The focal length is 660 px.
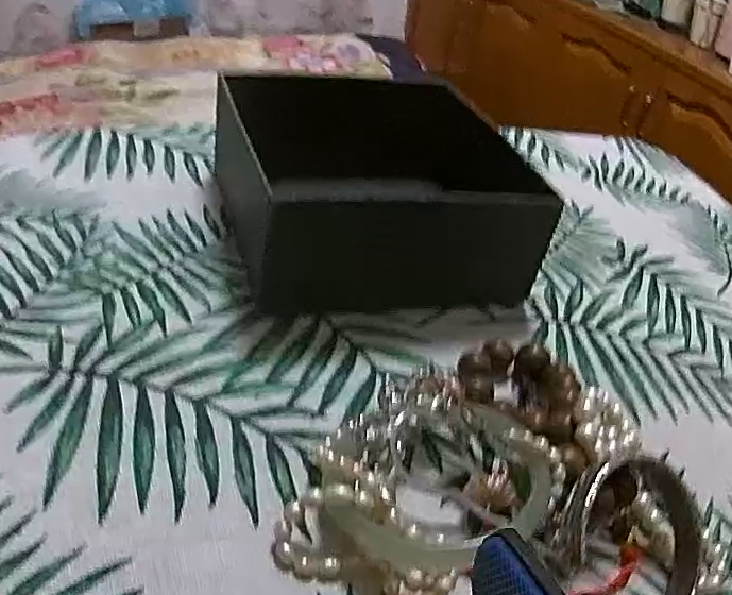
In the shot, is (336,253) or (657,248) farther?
(657,248)

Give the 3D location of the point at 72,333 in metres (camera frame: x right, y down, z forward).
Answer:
(-0.111, 0.013, 0.231)

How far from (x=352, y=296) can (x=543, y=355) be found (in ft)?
0.264

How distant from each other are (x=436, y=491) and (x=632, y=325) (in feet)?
0.516

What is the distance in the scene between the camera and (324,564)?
180 millimetres

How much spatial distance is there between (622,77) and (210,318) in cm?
151.4

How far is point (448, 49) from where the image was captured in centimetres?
211.8

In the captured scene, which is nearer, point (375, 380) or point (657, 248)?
point (375, 380)

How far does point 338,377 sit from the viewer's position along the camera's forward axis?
9.52 inches

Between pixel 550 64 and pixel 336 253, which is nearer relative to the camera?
pixel 336 253

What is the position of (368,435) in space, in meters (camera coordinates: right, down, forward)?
(0.001, 0.044, 0.208)

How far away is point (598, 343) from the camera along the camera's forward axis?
11.49 inches

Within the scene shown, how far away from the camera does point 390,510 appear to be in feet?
0.592

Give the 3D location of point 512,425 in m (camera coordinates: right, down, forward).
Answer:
(0.050, 0.041, 0.212)

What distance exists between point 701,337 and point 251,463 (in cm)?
24.8

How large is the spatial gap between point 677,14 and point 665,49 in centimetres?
39.6

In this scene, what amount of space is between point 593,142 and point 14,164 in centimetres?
41.7

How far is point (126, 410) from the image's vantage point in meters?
0.209

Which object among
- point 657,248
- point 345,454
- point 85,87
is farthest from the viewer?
point 85,87

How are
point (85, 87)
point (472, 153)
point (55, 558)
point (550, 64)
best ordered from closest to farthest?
point (55, 558)
point (472, 153)
point (85, 87)
point (550, 64)

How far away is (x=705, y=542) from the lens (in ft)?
0.691

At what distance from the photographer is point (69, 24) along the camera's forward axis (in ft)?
5.964

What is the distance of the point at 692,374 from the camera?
0.291 meters
